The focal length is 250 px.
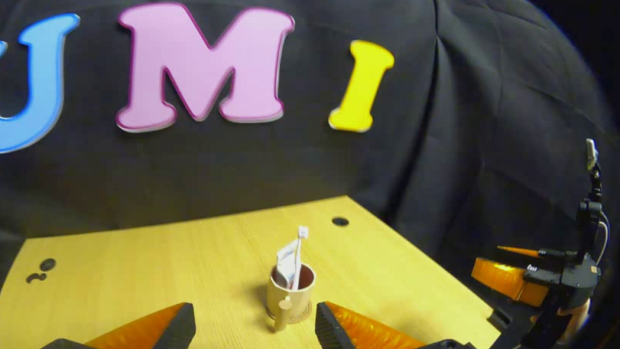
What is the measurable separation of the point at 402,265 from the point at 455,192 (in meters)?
0.419

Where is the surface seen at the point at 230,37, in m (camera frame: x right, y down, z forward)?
(-0.134, -0.311, 0.392)

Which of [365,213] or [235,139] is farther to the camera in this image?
[365,213]

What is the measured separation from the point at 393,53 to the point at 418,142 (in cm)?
37.1

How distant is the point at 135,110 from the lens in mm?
366

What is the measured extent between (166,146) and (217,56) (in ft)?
0.781

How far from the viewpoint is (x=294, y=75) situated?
20.26 inches

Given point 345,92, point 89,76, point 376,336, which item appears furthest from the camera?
point 345,92

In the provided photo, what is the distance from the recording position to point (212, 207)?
0.599 metres

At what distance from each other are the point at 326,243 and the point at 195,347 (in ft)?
1.391

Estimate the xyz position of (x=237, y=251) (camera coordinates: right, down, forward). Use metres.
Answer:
(-0.168, 0.206, 0.532)

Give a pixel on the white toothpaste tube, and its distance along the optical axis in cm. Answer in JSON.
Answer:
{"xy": [287, 264], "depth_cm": 34.7}

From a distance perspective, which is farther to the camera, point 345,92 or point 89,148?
point 345,92

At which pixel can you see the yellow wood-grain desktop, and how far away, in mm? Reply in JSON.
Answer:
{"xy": [115, 278], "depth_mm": 349}

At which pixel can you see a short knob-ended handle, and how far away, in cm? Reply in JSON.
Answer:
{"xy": [281, 307], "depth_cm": 30.8}

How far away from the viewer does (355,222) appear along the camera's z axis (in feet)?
2.430

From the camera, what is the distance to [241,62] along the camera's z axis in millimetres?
435

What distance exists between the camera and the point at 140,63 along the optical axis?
0.322 m

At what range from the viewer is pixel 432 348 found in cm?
6.5

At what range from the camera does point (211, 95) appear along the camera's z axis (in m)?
0.438
